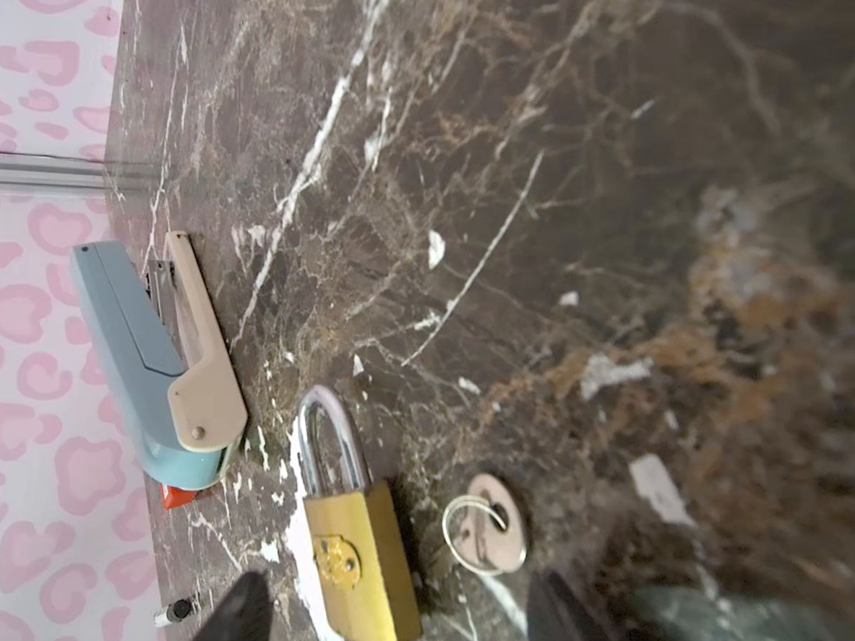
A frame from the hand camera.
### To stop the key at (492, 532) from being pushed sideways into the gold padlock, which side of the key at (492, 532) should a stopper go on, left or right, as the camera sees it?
Left.

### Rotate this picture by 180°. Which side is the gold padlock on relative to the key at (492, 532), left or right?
Right.

